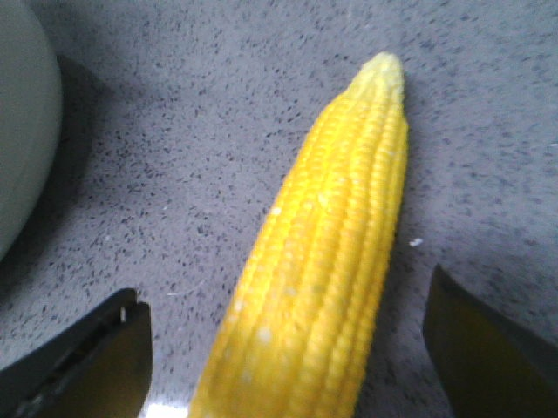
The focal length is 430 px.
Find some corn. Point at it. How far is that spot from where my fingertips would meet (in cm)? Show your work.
Where the fingertips would meet: pixel (287, 316), depth ~ 11.7 cm
Corn: pixel (291, 348), depth ~ 13.0 cm
Forward = object depth - fingertip depth = 13.0 - 11.7 = 1.3 cm
Right of the fingertips ~ 0.2 cm
Down from the fingertips ~ 1.3 cm
Total distance = sqrt(forward**2 + right**2 + down**2) = sqrt(1.3**2 + 0.2**2 + 1.3**2) = 1.8 cm
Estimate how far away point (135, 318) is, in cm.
10.7
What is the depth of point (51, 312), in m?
0.208
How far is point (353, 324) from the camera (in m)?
0.138
